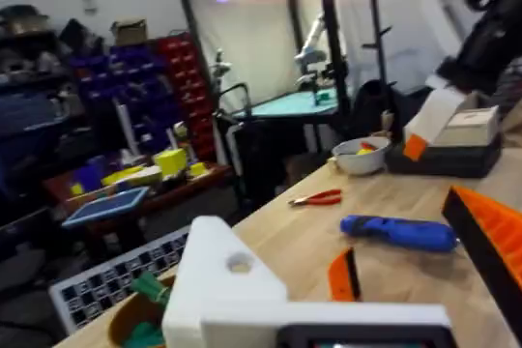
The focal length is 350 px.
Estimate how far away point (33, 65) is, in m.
3.357
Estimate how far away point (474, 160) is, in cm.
74.9
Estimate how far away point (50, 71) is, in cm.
342.4
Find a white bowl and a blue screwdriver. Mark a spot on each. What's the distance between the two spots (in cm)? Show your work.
White bowl: at (359, 154), depth: about 93.5 cm
Blue screwdriver: at (399, 233), depth: about 58.2 cm
Offset in the image plane: about 15.5 cm
Depth offset = 93.5 - 58.2 = 35.3 cm
Distance = sqrt(offset in the image plane^2 + depth offset^2) = sqrt(15.5^2 + 35.3^2) = 38.6 cm
